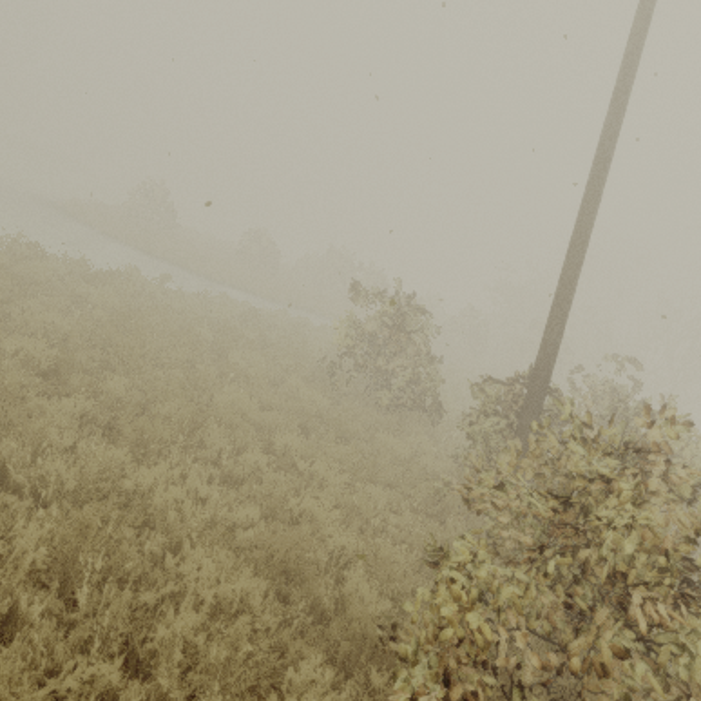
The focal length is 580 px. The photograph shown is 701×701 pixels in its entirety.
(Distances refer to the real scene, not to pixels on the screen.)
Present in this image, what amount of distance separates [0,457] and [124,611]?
2.25m

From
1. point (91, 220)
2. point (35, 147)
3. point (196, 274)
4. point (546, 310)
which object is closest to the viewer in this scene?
point (196, 274)

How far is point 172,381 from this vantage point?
8.48 meters

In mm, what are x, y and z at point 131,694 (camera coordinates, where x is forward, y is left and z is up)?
(3819, 1376, -2162)

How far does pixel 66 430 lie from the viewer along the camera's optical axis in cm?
612

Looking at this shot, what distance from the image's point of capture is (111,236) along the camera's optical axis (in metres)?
24.9

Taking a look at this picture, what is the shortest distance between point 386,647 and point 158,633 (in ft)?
5.80

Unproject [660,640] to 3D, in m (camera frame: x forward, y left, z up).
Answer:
(3.97, -2.10, -1.95)

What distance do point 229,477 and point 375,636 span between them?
10.6 feet

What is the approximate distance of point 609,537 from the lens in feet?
12.8

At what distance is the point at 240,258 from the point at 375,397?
21.0 metres

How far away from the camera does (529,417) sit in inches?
318

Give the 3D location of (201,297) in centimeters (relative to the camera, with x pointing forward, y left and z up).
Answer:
(1682, 426, 155)

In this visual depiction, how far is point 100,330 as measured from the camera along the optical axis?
32.7 feet

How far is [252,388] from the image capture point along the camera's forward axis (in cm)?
1054

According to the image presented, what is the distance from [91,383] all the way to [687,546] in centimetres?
658

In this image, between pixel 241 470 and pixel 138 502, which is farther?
pixel 241 470

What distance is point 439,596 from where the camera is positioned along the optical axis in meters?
4.34

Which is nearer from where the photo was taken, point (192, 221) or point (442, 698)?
point (442, 698)

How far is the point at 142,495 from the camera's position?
6177 millimetres

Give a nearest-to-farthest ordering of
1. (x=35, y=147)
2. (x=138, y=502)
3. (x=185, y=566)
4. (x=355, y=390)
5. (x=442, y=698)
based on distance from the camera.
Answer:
(x=442, y=698) → (x=185, y=566) → (x=138, y=502) → (x=355, y=390) → (x=35, y=147)

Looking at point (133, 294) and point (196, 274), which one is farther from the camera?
point (196, 274)
